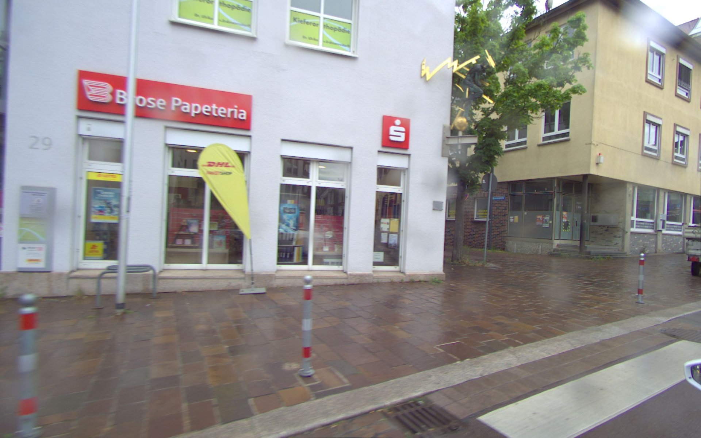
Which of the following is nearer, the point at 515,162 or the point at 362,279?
the point at 362,279

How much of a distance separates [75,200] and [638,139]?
2118 centimetres

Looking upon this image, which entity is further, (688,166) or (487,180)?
(688,166)

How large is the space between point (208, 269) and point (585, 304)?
734 cm

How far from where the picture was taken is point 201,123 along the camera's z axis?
22.4 ft

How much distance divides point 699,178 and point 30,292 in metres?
28.9

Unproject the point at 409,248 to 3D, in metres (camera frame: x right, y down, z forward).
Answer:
(1.30, 0.59, 8.24)

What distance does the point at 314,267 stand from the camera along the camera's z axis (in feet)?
25.4

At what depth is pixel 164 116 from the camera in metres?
6.63

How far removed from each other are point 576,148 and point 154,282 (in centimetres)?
1605

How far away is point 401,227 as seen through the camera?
329 inches

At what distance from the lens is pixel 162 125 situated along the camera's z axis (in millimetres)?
6630

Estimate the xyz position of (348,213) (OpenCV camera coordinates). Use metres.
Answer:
(-0.10, -0.18, 7.77)

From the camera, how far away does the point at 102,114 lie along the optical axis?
6.36 m

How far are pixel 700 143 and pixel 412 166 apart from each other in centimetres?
2201

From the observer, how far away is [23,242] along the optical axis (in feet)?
19.7

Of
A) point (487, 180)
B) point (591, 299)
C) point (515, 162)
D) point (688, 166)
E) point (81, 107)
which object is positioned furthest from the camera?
point (688, 166)

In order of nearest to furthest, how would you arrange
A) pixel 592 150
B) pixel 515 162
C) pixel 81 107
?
pixel 81 107
pixel 592 150
pixel 515 162

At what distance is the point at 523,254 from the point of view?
48.1 feet

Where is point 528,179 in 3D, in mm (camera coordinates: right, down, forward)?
(9036, -2109, 18527)

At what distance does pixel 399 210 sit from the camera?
838 cm

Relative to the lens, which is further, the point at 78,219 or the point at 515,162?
the point at 515,162

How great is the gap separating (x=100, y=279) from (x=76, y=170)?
75.7 inches
